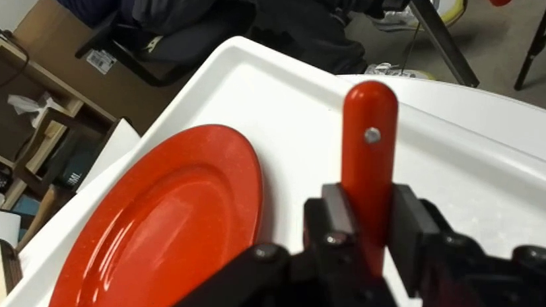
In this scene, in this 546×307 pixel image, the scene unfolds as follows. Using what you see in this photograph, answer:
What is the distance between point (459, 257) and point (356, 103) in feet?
0.175

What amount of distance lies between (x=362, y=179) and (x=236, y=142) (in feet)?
0.814

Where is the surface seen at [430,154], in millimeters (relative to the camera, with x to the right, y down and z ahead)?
(96, 1, 297)

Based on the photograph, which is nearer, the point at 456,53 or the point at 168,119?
the point at 456,53

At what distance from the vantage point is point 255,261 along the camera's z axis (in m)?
0.116

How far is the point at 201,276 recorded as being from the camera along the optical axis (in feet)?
1.197

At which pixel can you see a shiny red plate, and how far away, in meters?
[159,236], 0.431 meters

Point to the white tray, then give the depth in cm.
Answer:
(276, 183), 37.8 cm

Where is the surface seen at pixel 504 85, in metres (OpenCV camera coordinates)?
(0.603, -0.177, 1.264)

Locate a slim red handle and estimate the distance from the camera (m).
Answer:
(370,143), 0.151 m

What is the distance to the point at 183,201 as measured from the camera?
437mm

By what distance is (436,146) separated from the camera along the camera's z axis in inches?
11.12

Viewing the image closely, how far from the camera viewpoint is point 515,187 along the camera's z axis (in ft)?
0.794

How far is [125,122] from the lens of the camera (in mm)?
1400

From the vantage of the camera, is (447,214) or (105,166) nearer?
(447,214)

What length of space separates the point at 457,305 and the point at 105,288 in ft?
1.310

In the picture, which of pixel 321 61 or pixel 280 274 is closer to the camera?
pixel 280 274

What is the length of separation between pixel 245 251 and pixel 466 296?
0.052 meters

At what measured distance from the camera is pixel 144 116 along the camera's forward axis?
6.735ft

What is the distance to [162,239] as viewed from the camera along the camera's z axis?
42.8 cm
